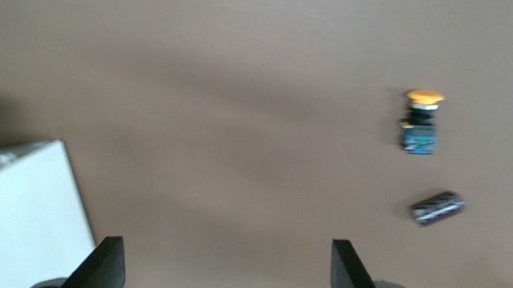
| the black cylinder at (438, 208) end-to-end length | 0.071 metres. |
| the black cylinder at (438, 208) physical width | 0.032 metres. |
